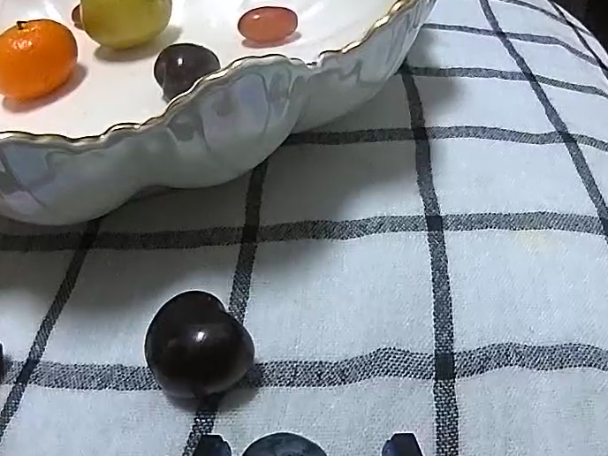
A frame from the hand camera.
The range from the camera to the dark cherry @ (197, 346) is 0.13 metres.
